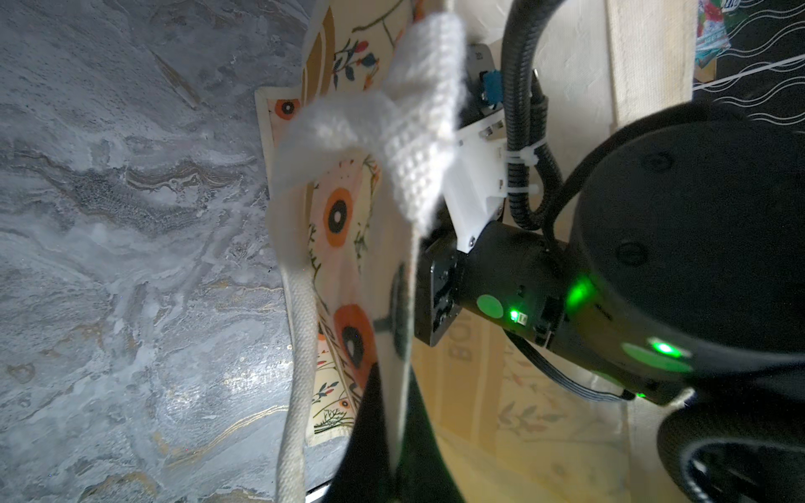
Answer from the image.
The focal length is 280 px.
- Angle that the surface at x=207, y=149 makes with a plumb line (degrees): 90 deg
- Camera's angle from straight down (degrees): 30 deg
